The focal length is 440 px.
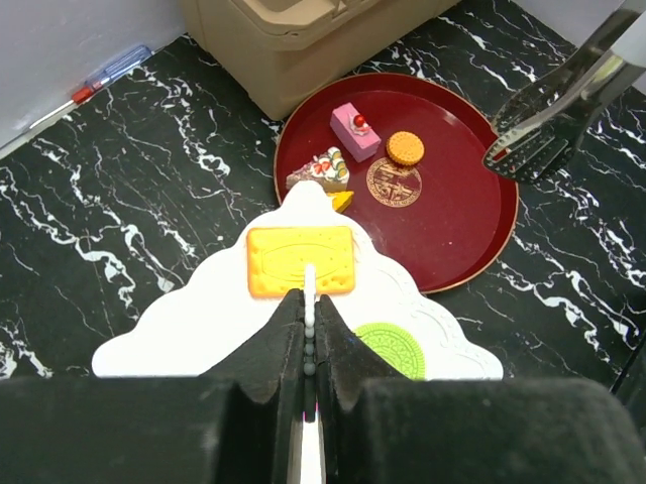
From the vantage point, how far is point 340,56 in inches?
21.06

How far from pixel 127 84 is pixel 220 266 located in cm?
44.7

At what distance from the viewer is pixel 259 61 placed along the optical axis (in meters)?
0.470

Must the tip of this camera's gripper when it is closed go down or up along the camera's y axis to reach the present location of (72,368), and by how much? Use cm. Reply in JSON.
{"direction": "down", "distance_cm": 11.0}

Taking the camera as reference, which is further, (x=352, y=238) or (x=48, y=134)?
(x=48, y=134)

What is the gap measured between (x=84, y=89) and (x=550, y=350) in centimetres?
65.7

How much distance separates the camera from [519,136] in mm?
247

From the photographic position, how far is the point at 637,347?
0.520 meters

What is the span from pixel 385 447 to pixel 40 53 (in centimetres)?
61.4

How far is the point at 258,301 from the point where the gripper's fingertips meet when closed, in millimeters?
84

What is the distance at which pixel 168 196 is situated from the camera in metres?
0.515

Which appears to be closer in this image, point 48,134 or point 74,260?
point 74,260

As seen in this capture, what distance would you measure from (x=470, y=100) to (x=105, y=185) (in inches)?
19.55

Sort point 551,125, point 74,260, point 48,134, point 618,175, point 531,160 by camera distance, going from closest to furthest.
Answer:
point 551,125
point 531,160
point 74,260
point 48,134
point 618,175

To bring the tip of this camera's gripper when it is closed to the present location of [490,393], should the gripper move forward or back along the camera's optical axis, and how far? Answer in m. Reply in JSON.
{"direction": "back", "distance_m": 0.116}

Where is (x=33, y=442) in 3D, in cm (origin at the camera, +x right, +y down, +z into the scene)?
(-2.0, 1.4, 3.0)

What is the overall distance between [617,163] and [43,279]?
29.24 inches

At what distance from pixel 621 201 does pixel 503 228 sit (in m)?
0.193

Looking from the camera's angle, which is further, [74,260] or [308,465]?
[74,260]

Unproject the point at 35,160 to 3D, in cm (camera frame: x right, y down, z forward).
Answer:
(-34.3, -9.7, 51.1)

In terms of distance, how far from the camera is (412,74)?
62.3cm

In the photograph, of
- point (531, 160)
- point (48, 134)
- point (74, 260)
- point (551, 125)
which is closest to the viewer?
point (551, 125)

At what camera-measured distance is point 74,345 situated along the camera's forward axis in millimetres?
445

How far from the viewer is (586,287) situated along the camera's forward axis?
0.538 metres

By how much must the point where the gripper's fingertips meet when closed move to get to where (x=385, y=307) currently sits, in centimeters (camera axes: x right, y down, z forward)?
(3.7, 1.5, 8.2)

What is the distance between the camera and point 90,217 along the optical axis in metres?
0.495

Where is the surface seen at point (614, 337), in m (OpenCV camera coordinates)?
(0.347, 0.114, 0.519)
